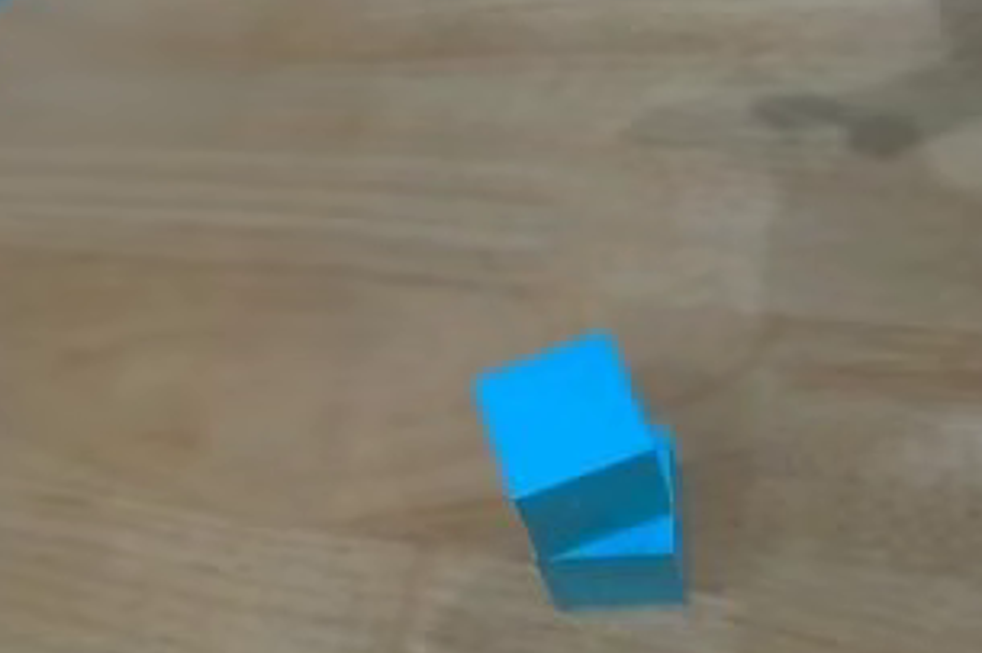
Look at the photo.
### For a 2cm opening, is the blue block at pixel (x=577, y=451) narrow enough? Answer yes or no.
No

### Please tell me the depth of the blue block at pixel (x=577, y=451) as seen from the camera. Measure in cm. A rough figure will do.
Approx. 25cm

